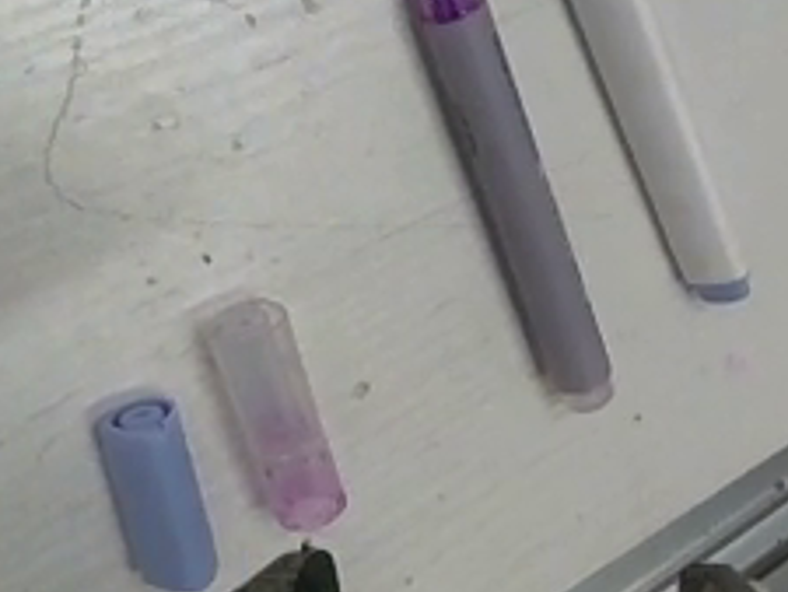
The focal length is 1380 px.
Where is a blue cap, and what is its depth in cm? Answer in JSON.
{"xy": [138, 439], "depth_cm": 20.8}
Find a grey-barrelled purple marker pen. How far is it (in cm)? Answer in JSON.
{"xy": [464, 54], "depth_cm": 21.4}
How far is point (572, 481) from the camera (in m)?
0.277
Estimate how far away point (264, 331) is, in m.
0.215
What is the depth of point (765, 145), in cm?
27.1
